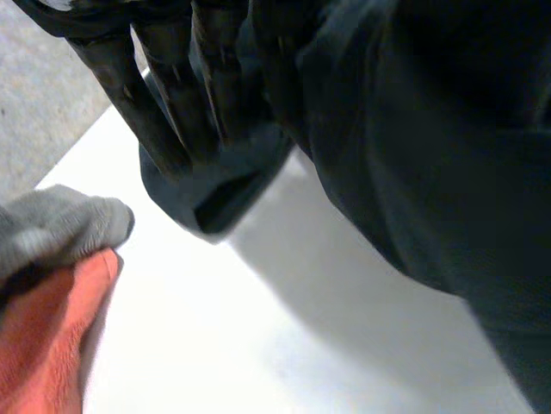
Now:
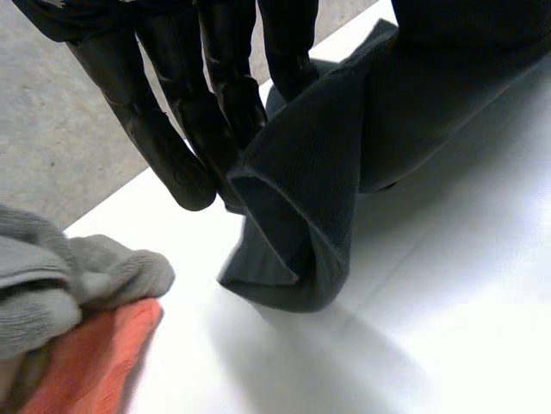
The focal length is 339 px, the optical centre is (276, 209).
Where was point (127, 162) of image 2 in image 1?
[89, 98]
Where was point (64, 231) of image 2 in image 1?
[35, 187]
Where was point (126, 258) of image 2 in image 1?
[70, 209]
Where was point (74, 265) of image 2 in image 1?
[9, 224]
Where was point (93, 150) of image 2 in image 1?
[45, 89]
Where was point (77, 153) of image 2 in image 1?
[27, 95]
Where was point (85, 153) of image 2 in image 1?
[37, 95]
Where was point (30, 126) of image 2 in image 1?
out of view
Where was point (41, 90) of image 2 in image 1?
out of view
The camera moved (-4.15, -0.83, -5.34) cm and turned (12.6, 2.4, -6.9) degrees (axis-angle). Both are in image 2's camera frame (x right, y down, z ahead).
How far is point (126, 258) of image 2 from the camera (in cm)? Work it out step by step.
In image 1: (70, 209)
Lens distortion: small
With the camera's turn undone = (70, 209) rotated by (-12.6, -2.4, 6.9) degrees = (43, 258)
Parallax in x = 43 − 126 = -83 px
Pixels from centre = 43 − 276 = -233 px
Depth = (focal length × move right − pixels from centre × move ahead) ÷ parallax = (339 × (-4.15) − (-233) × (-5.34)) ÷ (-83) = (-1406.85 − 1244.22) ÷ (-83) = -2651.07 ÷ (-83) = 31.9 cm
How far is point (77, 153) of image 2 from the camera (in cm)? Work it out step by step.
In image 1: (27, 95)
Lens distortion: small
With the camera's turn undone = (27, 95) rotated by (-12.6, -2.4, 6.9) degrees = (31, 143)
Parallax in x = 31 − 77 = -46 px
Pixels from centre = 31 − 276 = -245 px
Depth = (focal length × move right − pixels from centre × move ahead) ÷ parallax = (339 × (-4.15) − (-245) × (-5.34)) ÷ (-46) = (-1406.85 − 1308.3) ÷ (-46) = -2715.15 ÷ (-46) = 59.0 cm
